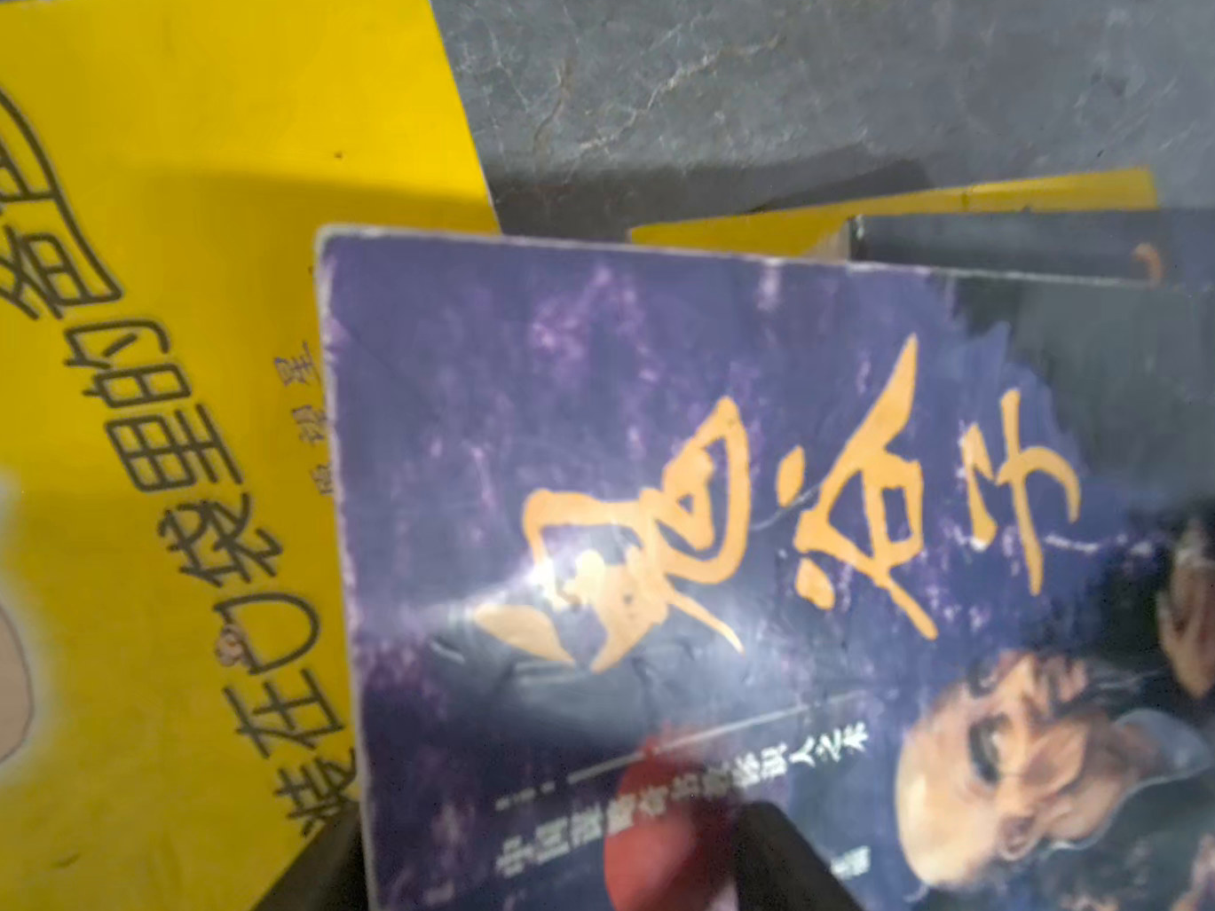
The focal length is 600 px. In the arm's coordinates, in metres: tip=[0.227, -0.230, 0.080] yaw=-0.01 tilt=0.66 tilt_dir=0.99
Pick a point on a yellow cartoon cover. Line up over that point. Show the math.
Yellow cartoon cover: at (14, 705)
Spot straight below the gripper: (539, 849)
Error right in the picture ≈ -0.077 m
Error up in the picture ≈ 0.021 m
Picture right, in the arm's axes = (cos(yaw), sin(yaw)) = (cos(-0.01), sin(-0.01)) = (1.000, -0.010)
Picture up, in the arm's axes = (-sin(yaw), cos(yaw)) = (0.010, 1.000)
Move = error right × picture right + error up × picture up = -0.077 × (1.000, -0.010) + 0.021 × (0.010, 1.000) = (-0.077, 0.022) m
Target = tip + move = (0.227, -0.230) + (-0.077, 0.022) = (0.150, -0.208) m
Length of the move = √((-0.077)² + 0.022²) = 0.080 m
Lined up before the move (within 0.02 m)? 0.080 ≥ 0.02, so no
